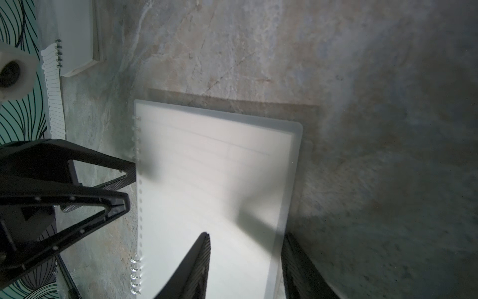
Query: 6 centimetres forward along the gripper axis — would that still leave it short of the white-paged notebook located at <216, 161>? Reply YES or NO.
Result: NO
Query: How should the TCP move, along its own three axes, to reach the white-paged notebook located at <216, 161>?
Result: 1.9 centimetres to the left, 2.7 centimetres up, 3.9 centimetres forward
